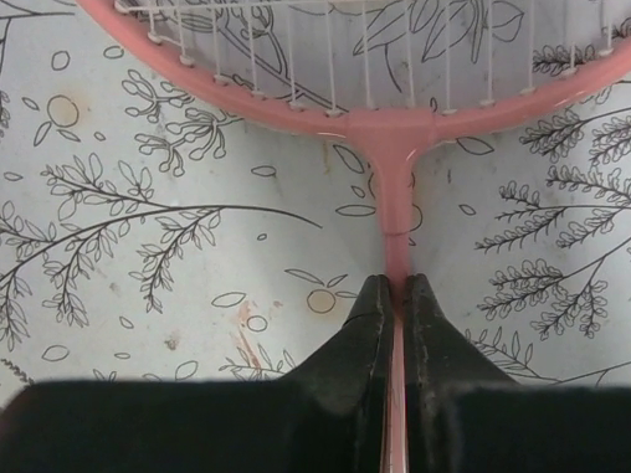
Let me know the depth of the point at (482, 160). Tell me briefly.
Around 13.6 centimeters.

need distance the point at (480, 375) to the point at (364, 88)
Answer in a sentence.
It's about 8.4 centimeters.

How far apart are the point at (184, 113) and the point at (181, 191) in real space, point to point? Tell me briefly.
About 2.3 centimeters apart.

